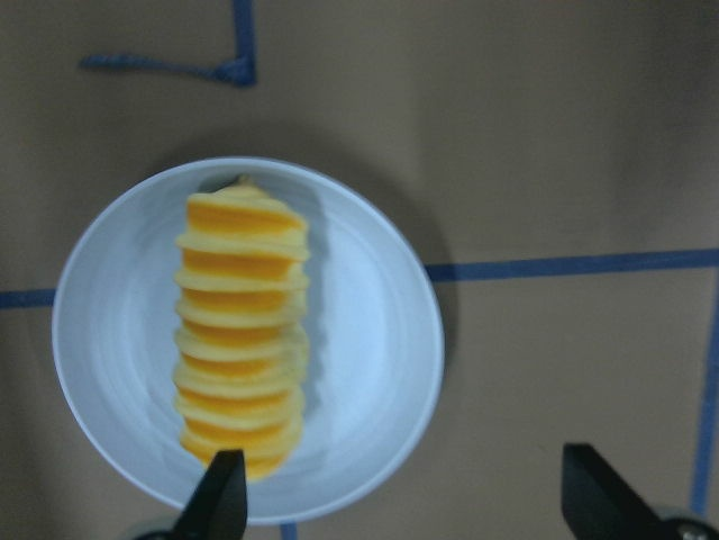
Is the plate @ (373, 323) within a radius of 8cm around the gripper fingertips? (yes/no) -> No
